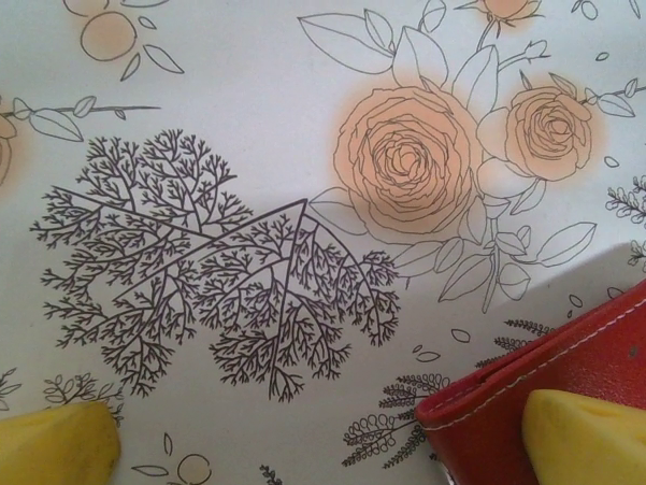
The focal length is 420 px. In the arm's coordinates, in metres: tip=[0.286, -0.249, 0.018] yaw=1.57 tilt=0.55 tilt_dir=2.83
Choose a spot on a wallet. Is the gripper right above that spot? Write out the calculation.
Wallet: at (594, 355)
Where the gripper would land: (308, 404)
Offset right in the picture ≈ 0.064 m
Offset up in the picture ≈ 0.011 m
Picture right, in the arm's axes = (cos(yaw), sin(yaw)) = (cos(1.57), sin(1.57)) = (0.001, 1.000)
Picture up, in the arm's axes = (-sin(yaw), cos(yaw)) = (-1.000, 0.001)
Move = offset right * picture right + offset up * picture up = 0.064 * (0.001, 1.000) + 0.011 * (-1.000, 0.001) = (-0.011, 0.064) m
Goal = tip + move = (0.286, -0.249) + (-0.011, 0.064) = (0.275, -0.185) m
Distance to move = sqrt((-0.011)^2 + 0.064^2) = 0.065 m
Lined up (within 0.02 m)? 0.065 >= 0.02, so no
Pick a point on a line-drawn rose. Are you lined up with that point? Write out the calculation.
Line-drawn rose: at (407, 153)
Where the gripper would land: (308, 404)
Offset right in the picture ≈ 0.026 m
Offset up in the picture ≈ 0.062 m
Picture right, in the arm's axes = (cos(yaw), sin(yaw)) = (cos(1.57), sin(1.57)) = (0.001, 1.000)
Picture up, in the arm's axes = (-sin(yaw), cos(yaw)) = (-1.000, 0.001)
Move = offset right * picture right + offset up * picture up = 0.026 * (0.001, 1.000) + 0.062 * (-1.000, 0.001) = (-0.062, 0.026) m
Goal = tip + move = (0.286, -0.249) + (-0.062, 0.026) = (0.224, -0.223) m
Distance to move = sqrt((-0.062)^2 + 0.026^2) = 0.067 m
Lined up (within 0.02 m)? 0.067 >= 0.02, so no
